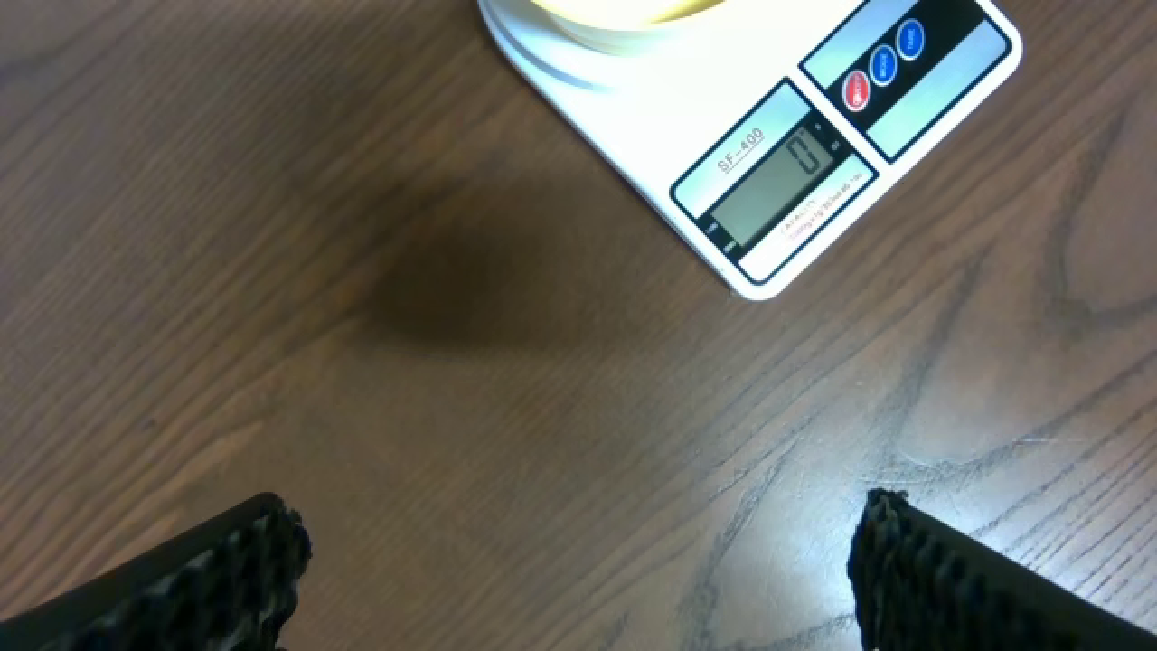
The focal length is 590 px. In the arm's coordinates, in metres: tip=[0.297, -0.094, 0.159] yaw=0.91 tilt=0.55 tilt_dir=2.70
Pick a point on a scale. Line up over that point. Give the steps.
Scale: pixel (765, 120)
Going straight down, the gripper lands at: (630, 432)
Error right in the image ≈ 0.056 m
Error up in the image ≈ 0.128 m
Image right, in the arm's axes = (cos(yaw), sin(yaw)) = (cos(0.91), sin(0.91)) = (0.614, 0.790)
Image up, in the arm's axes = (-sin(yaw), cos(yaw)) = (-0.790, 0.614)
Move = error right · image right + error up · image up = 0.056 · (0.614, 0.790) + 0.128 · (-0.790, 0.614) = (-0.067, 0.123) m
Goal = tip + move = (0.297, -0.094) + (-0.067, 0.123) = (0.230, 0.029) m
Distance to move = √((-0.067)² + 0.123²) = 0.140 m
Lined up before the move (within 0.02 m)? 0.140 ≥ 0.02, so no
